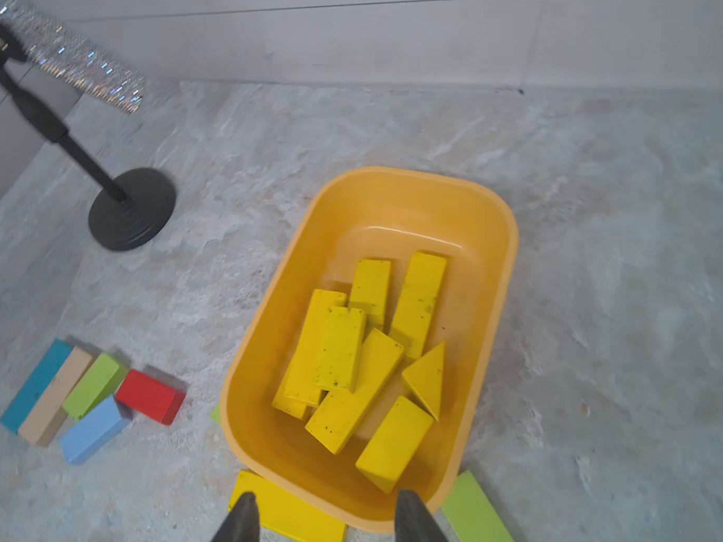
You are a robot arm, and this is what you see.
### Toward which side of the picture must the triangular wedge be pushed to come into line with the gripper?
left

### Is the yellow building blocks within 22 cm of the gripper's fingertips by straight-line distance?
yes

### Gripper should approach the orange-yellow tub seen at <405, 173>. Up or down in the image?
up

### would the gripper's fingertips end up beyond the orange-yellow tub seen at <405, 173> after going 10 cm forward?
no

